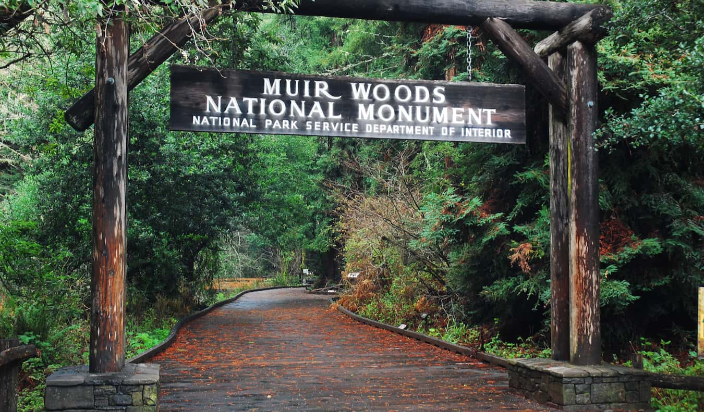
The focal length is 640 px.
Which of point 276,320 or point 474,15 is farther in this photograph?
point 276,320

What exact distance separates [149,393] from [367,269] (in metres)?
13.0

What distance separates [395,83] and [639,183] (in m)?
4.92

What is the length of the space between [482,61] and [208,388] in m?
9.72

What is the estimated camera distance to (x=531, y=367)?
7.53 metres

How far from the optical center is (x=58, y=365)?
30.8 feet

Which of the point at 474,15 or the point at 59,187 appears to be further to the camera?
the point at 59,187

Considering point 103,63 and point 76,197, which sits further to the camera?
point 76,197

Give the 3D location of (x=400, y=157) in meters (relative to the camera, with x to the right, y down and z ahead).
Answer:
(1.34, -1.36, 17.83)

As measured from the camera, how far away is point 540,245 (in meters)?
10.1

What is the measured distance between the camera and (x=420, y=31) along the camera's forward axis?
18.9m

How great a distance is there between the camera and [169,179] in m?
16.3

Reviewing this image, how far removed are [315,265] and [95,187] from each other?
32.7 meters

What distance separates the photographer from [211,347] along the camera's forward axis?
13.7 metres

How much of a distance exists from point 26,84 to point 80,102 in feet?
23.6

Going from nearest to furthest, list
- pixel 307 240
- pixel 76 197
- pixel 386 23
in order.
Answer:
pixel 76 197 → pixel 386 23 → pixel 307 240

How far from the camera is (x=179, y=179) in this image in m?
16.7

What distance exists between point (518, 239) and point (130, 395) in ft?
23.6

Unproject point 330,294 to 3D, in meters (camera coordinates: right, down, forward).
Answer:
(-1.14, 4.80, 34.81)

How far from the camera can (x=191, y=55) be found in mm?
12109

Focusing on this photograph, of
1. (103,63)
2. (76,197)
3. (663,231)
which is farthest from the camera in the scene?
(76,197)

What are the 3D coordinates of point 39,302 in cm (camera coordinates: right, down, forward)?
(-501, 155, 1031)

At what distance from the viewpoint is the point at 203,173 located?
1792 centimetres
